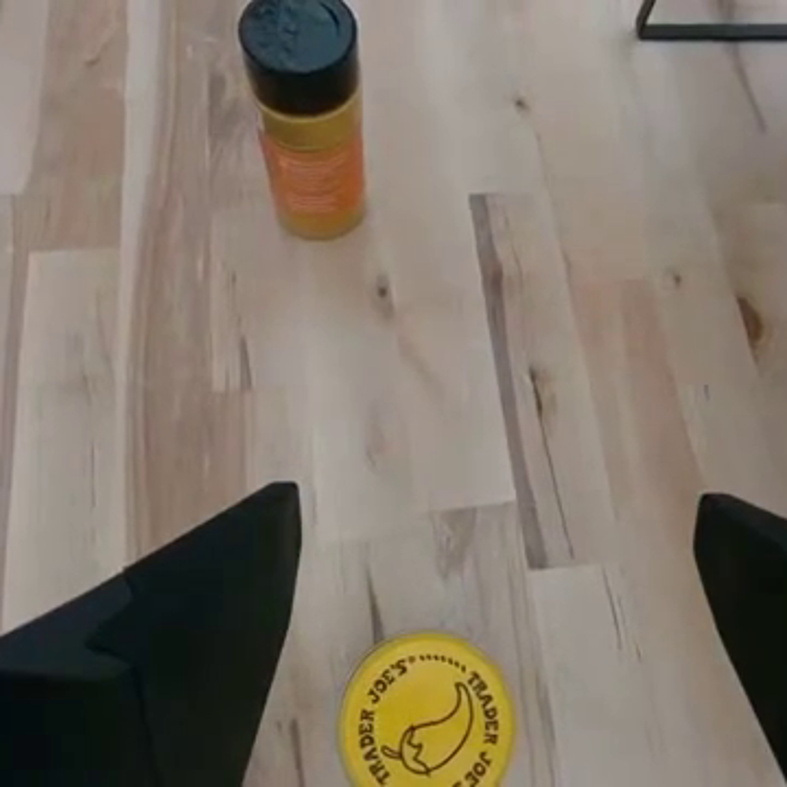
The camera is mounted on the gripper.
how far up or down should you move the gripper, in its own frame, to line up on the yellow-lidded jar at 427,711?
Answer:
0.091 m down
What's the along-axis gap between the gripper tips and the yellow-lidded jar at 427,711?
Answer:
0.054 m
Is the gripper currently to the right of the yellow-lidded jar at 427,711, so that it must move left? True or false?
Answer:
true
